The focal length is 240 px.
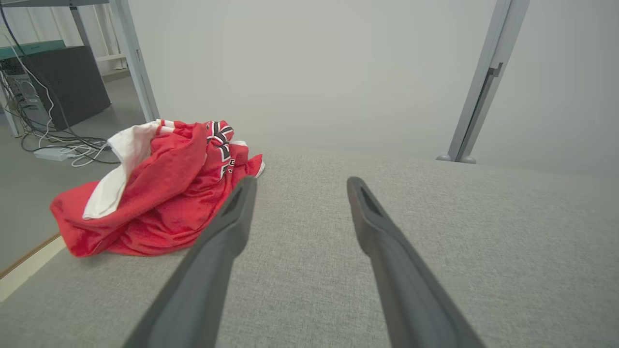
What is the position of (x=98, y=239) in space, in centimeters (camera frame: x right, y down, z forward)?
(-21.4, 7.5, 23.2)

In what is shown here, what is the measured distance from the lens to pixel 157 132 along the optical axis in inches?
9.56

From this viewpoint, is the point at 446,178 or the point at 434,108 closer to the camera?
the point at 446,178

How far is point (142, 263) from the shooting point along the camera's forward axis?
23.5 cm

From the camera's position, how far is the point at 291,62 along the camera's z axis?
25.63 inches

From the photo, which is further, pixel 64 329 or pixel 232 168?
pixel 232 168

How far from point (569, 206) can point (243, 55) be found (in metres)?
0.747

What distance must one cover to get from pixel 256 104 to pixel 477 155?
679mm

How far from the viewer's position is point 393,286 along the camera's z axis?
2.37 inches

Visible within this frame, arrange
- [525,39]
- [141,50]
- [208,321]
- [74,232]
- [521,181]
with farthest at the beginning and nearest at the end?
1. [141,50]
2. [525,39]
3. [521,181]
4. [74,232]
5. [208,321]

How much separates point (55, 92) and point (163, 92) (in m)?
1.109

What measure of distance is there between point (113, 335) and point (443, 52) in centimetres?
74.7

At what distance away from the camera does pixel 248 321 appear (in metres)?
0.189

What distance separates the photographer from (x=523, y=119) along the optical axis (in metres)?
0.602

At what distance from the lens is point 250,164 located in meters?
0.356

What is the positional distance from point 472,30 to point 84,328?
0.803m

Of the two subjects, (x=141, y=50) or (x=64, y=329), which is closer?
(x=64, y=329)

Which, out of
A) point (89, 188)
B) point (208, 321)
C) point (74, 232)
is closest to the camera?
point (208, 321)

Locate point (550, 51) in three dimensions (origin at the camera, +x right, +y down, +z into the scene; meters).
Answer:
(0.561, -0.267, 0.517)

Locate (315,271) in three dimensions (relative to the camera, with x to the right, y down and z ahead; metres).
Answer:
(0.006, 0.100, 0.224)

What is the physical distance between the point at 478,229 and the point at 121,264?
38.8 centimetres

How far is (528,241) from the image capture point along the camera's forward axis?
0.247 metres

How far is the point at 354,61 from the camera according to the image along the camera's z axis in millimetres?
619
